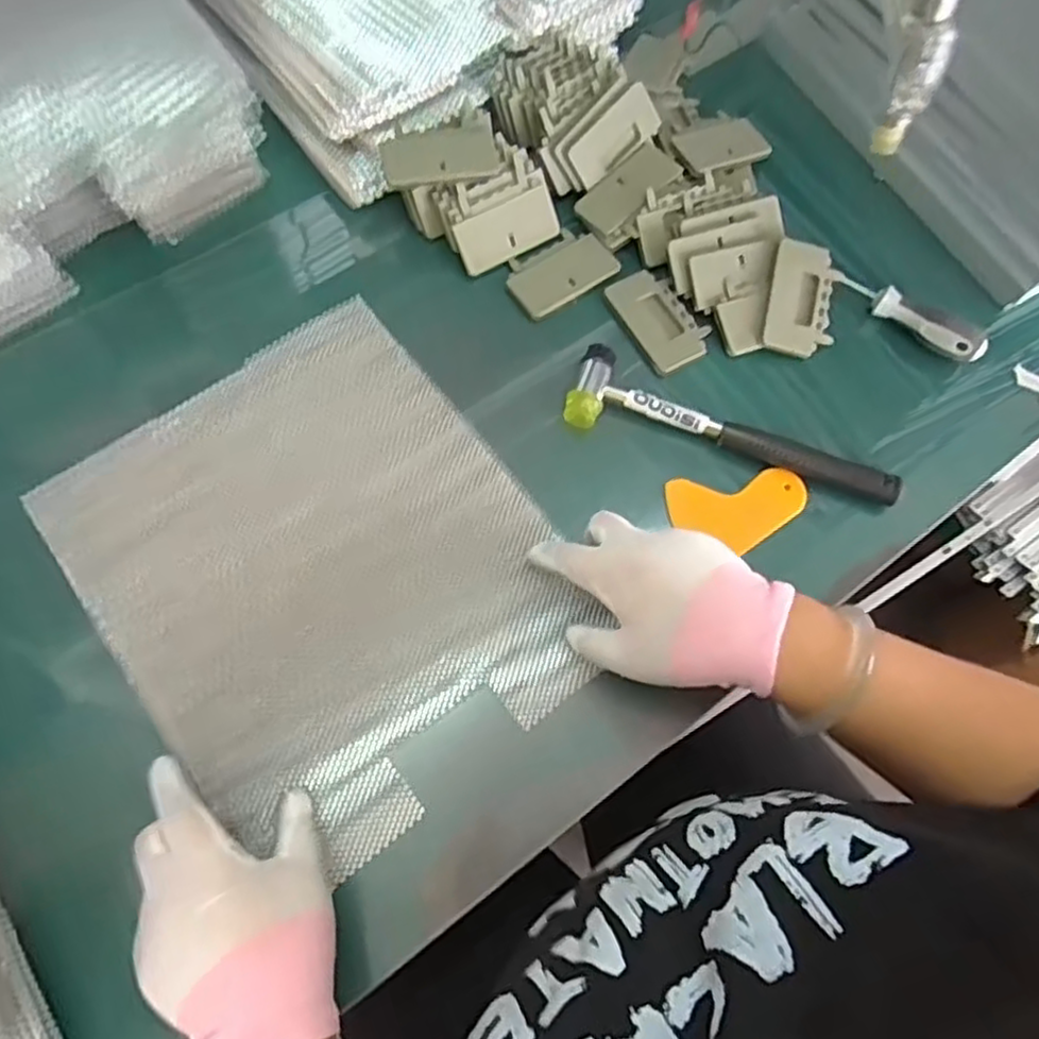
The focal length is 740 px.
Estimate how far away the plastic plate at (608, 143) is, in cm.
60.2
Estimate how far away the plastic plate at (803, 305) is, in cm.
57.5
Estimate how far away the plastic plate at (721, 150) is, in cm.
61.9
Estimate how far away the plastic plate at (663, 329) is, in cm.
58.3
